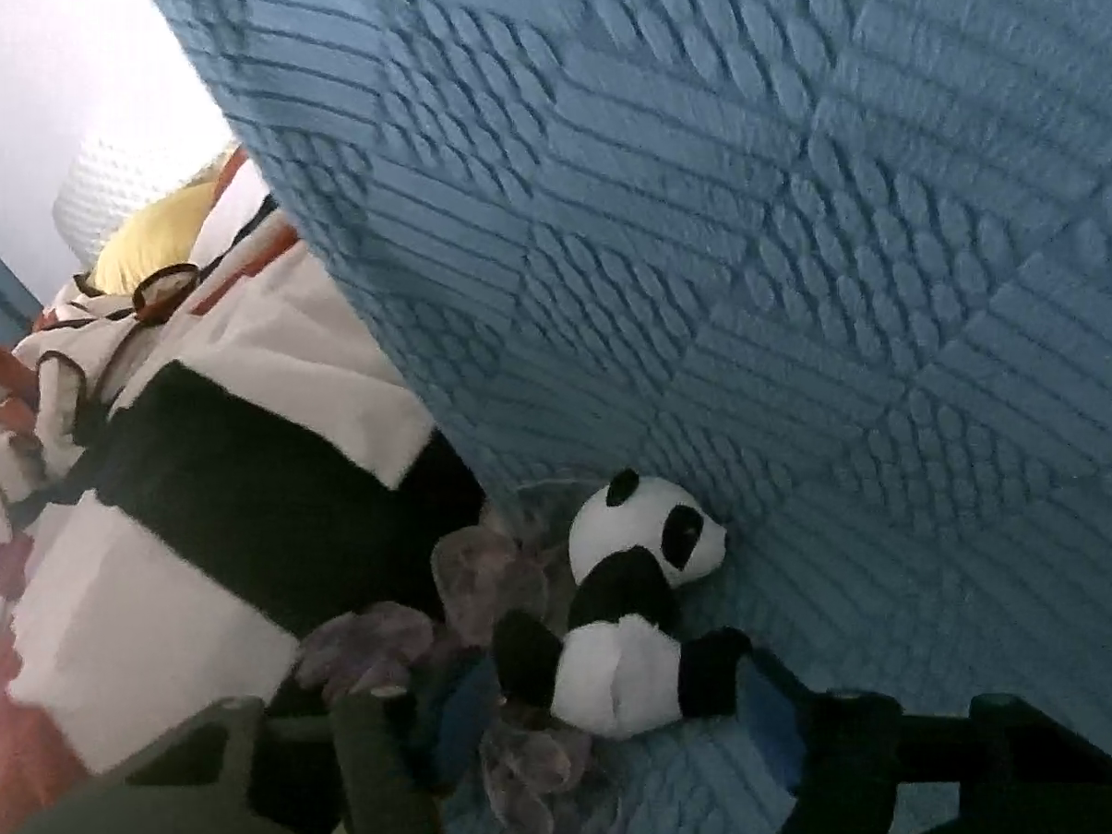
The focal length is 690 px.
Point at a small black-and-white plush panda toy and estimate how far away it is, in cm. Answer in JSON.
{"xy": [614, 679], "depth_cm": 23.0}
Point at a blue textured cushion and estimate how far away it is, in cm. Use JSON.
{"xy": [942, 250], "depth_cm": 13.2}
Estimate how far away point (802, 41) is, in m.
0.11
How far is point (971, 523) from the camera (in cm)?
19.3
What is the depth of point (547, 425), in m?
0.25
